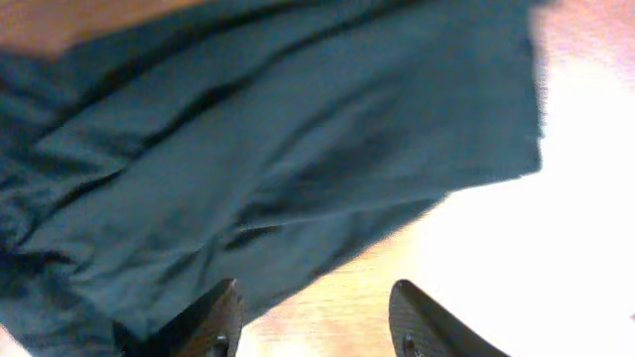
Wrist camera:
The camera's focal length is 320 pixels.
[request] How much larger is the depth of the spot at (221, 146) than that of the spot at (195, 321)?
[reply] 15.2 cm
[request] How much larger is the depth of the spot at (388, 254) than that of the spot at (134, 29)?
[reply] 4.0 cm
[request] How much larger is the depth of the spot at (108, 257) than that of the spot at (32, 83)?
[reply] 6.0 cm
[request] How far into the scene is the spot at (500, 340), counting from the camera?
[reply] 25.1 cm
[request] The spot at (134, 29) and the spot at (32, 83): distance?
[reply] 9.3 cm
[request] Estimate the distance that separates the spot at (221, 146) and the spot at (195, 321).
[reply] 16.5 cm
